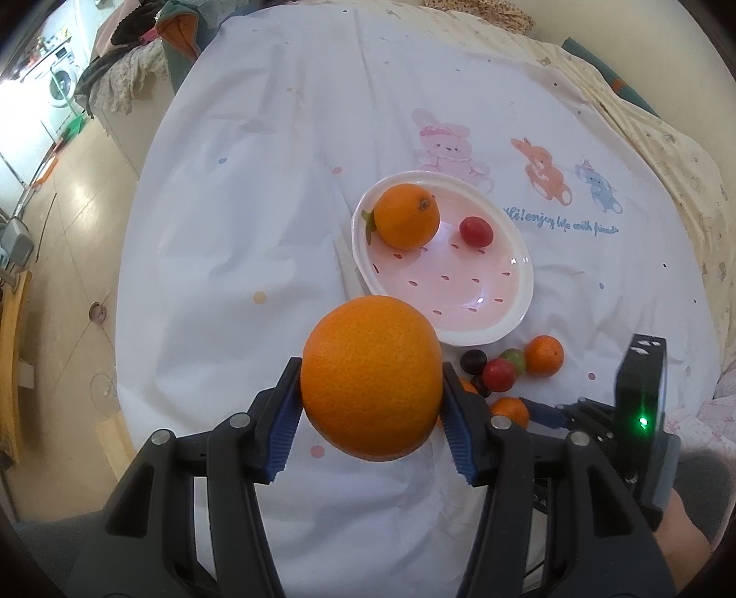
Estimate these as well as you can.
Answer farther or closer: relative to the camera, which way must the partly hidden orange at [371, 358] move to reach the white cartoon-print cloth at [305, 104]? Farther
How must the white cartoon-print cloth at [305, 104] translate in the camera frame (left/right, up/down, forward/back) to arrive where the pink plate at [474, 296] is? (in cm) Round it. 19 centimeters right; 26 centimeters down; 4 centimeters back
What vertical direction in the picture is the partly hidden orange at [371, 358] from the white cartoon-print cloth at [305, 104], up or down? Down
